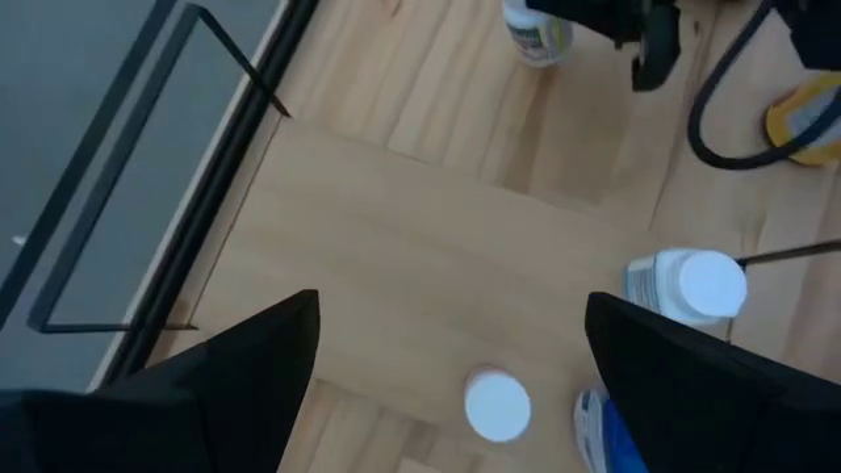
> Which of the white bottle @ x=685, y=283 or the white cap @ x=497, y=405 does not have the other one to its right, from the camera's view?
the white bottle
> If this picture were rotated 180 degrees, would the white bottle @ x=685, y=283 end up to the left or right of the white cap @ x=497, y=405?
left
